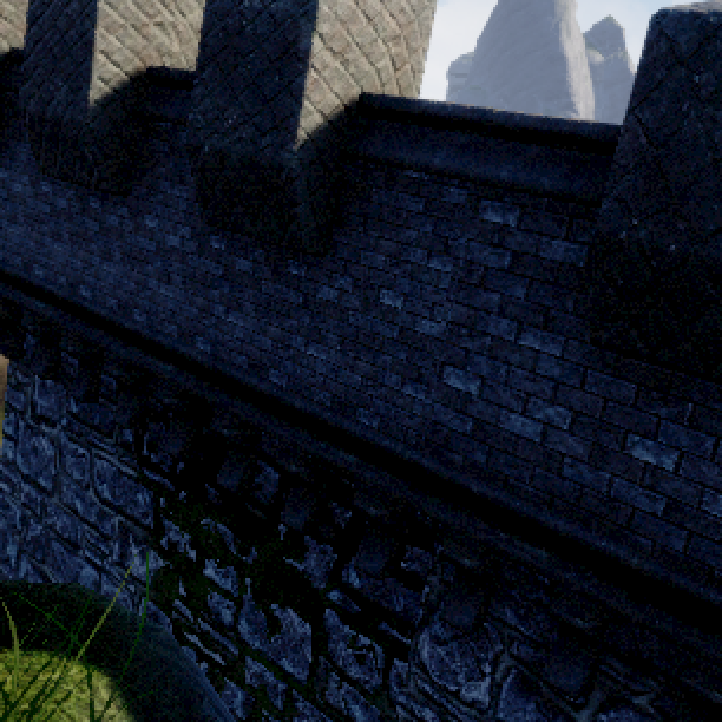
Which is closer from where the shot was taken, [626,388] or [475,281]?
[626,388]

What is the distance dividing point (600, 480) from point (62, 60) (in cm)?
667

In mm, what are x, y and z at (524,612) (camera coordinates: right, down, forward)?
(1280, 1952, 5605)

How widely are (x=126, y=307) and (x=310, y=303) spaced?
2804 millimetres

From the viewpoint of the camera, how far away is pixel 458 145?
17.9 feet

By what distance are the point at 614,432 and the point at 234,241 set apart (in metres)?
4.07

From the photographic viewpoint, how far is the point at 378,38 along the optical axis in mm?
6135

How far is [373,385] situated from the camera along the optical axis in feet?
19.8

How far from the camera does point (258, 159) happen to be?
243 inches

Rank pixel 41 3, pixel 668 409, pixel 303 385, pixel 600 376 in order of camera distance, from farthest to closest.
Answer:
pixel 41 3 → pixel 303 385 → pixel 600 376 → pixel 668 409

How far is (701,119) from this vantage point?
12.1ft

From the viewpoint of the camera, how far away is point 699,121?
3.70 metres

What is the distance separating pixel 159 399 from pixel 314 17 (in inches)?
168

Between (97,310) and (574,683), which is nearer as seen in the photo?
(574,683)

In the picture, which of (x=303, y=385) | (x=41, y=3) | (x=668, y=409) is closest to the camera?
(x=668, y=409)

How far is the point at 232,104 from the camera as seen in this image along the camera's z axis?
6354 millimetres

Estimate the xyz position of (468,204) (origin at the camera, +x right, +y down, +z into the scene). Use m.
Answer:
(0.79, -1.10, 5.38)

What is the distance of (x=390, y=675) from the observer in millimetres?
6602

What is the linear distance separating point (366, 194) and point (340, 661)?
13.9 feet

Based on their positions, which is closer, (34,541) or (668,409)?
(668,409)

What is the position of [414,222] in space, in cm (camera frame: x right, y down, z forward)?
(43, -102, 573)

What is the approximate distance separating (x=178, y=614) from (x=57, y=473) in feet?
9.76

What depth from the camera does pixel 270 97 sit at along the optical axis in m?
6.04
